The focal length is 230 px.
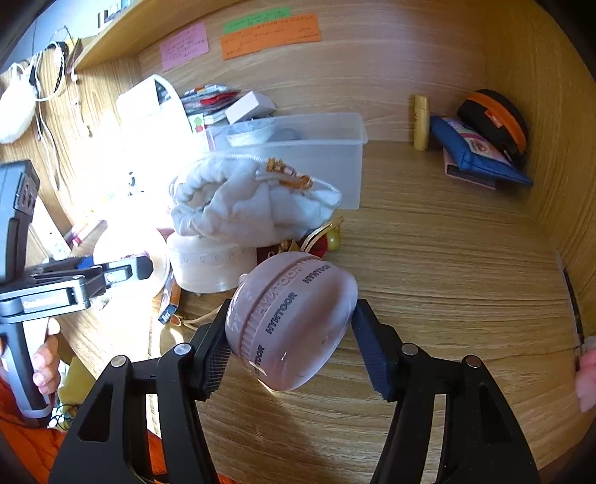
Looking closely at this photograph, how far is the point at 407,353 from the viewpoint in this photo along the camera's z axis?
0.226 feet

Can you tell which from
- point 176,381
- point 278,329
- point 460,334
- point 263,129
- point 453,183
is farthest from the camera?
point 263,129

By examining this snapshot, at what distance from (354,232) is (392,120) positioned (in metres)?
0.31

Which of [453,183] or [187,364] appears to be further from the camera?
[453,183]

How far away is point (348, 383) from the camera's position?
0.11 metres

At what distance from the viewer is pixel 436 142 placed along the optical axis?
1.100ft

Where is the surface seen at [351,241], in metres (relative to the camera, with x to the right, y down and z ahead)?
(0.048, -0.004, 0.191)

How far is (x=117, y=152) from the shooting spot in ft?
1.27

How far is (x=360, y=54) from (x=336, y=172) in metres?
0.30

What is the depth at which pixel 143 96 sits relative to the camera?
27.6cm

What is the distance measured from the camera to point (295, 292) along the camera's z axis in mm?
85

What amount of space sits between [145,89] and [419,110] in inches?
18.52

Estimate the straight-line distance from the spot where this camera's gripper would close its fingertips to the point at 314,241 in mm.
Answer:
47

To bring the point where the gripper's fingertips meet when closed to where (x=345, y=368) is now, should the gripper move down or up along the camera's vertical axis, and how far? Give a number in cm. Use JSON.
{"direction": "down", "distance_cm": 3.1}

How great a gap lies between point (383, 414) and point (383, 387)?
0.163 feet

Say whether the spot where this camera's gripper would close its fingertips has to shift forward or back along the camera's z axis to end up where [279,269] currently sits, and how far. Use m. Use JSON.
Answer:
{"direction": "back", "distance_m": 0.035}

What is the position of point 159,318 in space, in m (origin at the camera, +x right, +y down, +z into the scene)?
(-0.105, 0.055, 0.150)

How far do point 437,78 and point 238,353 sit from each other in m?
0.49

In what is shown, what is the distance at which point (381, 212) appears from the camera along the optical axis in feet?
0.71

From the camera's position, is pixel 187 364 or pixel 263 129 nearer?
pixel 187 364

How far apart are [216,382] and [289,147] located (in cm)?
18.7

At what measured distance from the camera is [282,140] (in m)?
0.34

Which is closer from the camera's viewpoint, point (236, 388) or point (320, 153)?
point (236, 388)

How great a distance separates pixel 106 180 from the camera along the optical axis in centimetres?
38.0

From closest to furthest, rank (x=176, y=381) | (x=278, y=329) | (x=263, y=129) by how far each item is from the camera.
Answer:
1. (x=176, y=381)
2. (x=278, y=329)
3. (x=263, y=129)

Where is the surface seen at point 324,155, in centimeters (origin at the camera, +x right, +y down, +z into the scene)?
(2.7, -8.2, 19.2)

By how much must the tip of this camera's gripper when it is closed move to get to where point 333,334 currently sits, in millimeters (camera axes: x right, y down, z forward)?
(17, 3, -32)
